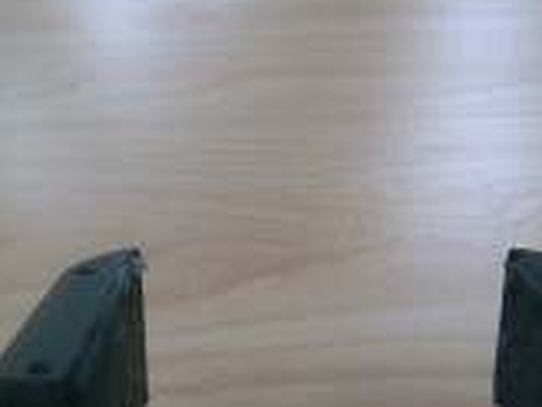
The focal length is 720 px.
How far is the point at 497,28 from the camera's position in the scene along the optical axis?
29.9cm

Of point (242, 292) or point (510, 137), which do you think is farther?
point (510, 137)

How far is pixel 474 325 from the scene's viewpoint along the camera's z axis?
17.4 cm

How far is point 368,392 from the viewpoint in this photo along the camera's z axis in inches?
6.35

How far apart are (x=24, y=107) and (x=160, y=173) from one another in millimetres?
81

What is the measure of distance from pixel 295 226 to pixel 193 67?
114 mm

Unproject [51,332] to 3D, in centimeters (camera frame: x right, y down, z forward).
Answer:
(-2.4, 1.4, 7.8)

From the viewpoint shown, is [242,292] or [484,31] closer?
[242,292]

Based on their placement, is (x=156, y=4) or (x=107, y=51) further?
(x=156, y=4)

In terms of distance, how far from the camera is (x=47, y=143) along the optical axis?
26.3 centimetres

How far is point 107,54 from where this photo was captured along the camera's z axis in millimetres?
317

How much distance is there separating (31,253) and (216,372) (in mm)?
77

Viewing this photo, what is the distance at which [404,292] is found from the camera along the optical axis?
0.607ft

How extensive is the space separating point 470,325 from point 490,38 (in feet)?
0.51

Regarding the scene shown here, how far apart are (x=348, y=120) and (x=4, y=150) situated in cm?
12.4

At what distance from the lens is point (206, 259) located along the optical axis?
0.666 feet

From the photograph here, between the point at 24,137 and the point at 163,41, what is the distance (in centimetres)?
8.3

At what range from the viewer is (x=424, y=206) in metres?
0.21

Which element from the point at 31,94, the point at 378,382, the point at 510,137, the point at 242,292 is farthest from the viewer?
the point at 31,94

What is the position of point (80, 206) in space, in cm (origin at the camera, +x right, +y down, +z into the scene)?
(-6.1, 0.1, 23.0)

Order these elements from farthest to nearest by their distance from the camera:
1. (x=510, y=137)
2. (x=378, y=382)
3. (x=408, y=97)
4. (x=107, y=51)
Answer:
(x=107, y=51) → (x=408, y=97) → (x=510, y=137) → (x=378, y=382)

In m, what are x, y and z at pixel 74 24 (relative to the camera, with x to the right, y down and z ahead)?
(-0.093, -0.084, 0.347)

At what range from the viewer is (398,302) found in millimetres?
182
